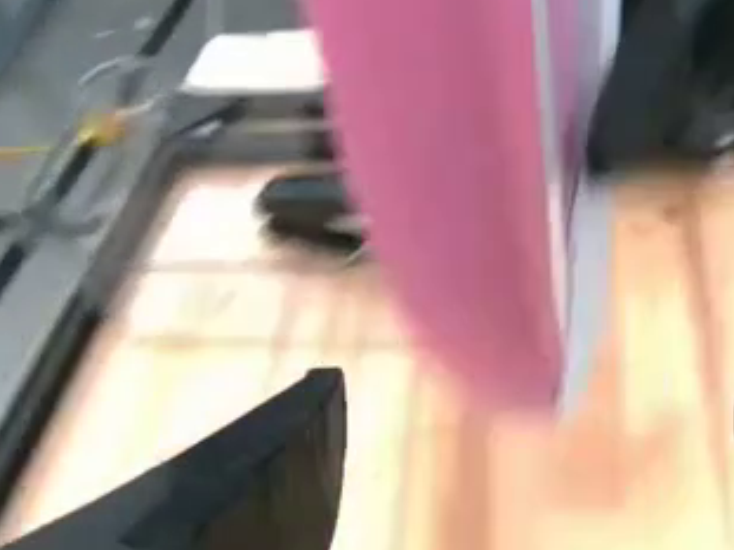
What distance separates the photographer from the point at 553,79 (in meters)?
0.11

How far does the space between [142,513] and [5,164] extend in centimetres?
249.9

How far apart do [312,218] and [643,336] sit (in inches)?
8.74

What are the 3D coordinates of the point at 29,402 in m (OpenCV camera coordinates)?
(-0.198, 0.076, 0.487)

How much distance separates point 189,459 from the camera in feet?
0.26

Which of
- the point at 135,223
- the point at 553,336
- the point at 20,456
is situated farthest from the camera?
the point at 135,223

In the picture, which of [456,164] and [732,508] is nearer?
[456,164]

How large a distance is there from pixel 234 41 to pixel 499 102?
68.8cm

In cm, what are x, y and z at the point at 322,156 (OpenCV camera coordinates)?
(-3.2, -9.1, 60.1)

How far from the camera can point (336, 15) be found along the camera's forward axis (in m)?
0.10

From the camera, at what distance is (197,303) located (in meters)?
0.53

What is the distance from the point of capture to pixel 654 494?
0.37 metres

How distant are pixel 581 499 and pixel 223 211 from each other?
339 mm

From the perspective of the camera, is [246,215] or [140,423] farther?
[246,215]

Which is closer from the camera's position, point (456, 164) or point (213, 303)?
point (456, 164)

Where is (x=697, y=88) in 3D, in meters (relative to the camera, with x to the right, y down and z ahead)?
(0.072, -0.041, 0.158)

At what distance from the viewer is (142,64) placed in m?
2.57

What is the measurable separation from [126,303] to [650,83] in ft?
1.48

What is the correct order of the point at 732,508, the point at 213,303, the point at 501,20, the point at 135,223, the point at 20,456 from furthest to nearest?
the point at 135,223
the point at 213,303
the point at 20,456
the point at 732,508
the point at 501,20

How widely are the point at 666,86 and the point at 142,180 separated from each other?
0.50 m

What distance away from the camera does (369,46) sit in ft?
0.34

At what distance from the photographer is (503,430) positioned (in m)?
0.41

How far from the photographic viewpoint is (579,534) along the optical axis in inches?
14.39
